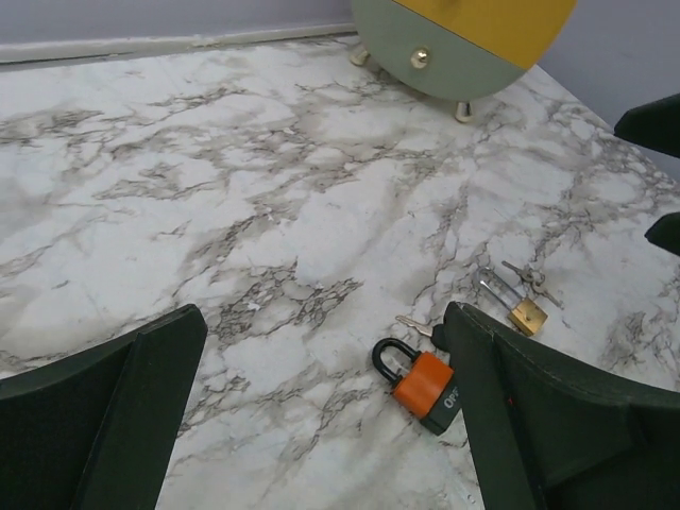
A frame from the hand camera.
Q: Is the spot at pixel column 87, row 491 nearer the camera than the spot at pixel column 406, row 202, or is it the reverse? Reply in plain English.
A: The spot at pixel column 87, row 491.
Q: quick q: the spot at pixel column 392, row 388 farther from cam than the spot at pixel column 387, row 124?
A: No.
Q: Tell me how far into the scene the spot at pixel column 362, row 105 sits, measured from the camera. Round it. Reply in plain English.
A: Looks like 19in.
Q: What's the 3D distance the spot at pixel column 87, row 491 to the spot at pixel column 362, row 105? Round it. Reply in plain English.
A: About 19in.
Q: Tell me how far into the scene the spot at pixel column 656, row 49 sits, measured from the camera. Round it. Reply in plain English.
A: That's 24in.
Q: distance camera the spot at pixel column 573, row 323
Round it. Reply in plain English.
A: About 15in from the camera.
